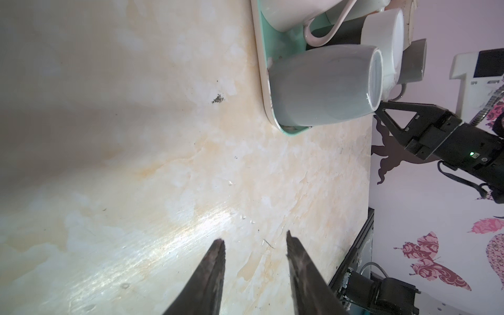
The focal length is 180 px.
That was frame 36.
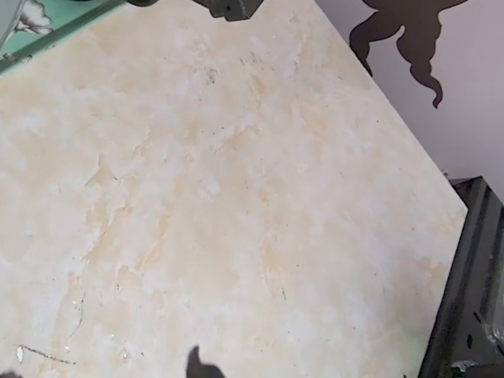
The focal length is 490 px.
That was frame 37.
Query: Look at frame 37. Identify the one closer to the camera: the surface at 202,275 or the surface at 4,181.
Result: The surface at 4,181
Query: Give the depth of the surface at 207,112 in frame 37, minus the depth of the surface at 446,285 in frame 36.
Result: -6.3 inches
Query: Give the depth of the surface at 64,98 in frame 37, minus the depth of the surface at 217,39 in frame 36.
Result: 5.9 inches
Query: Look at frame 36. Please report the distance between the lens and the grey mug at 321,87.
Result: 6.4 inches
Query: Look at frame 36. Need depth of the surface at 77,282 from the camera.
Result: 4.3 inches
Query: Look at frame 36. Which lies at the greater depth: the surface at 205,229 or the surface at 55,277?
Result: The surface at 205,229
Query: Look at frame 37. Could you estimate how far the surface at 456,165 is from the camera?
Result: 29.4 inches
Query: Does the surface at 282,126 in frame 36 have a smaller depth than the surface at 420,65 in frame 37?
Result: Yes
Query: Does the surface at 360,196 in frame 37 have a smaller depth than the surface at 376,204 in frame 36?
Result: Yes
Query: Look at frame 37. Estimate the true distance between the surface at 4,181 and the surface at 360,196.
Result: 14.3 inches
